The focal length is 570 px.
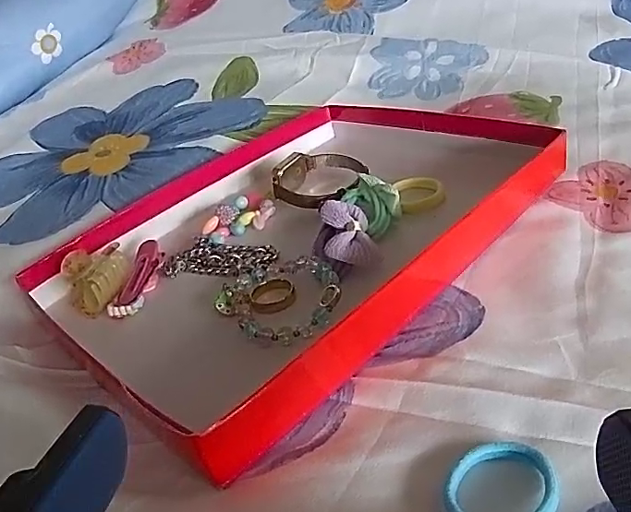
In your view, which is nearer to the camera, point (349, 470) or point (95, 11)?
point (349, 470)

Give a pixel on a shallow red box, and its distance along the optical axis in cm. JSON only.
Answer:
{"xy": [420, 279], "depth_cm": 24.0}

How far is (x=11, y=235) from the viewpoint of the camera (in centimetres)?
39.6

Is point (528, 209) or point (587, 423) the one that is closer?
point (587, 423)

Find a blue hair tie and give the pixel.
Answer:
(500, 489)

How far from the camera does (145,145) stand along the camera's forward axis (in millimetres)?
489

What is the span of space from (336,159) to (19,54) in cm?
48.4

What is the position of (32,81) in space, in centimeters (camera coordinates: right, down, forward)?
(-36.5, -22.0, 64.2)

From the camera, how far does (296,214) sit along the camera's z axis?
361mm

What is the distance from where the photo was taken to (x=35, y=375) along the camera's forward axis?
0.838 ft

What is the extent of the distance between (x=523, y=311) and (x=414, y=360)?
0.193 ft

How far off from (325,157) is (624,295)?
232 mm

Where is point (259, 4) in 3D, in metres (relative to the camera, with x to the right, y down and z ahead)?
(-0.074, -0.312, 0.658)

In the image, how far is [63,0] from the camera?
65.7cm

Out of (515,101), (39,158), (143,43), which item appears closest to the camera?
(515,101)

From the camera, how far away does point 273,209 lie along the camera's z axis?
14.58 inches

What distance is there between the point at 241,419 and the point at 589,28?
0.533 meters

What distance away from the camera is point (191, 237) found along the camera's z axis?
0.362 meters

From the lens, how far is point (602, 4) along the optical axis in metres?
0.506
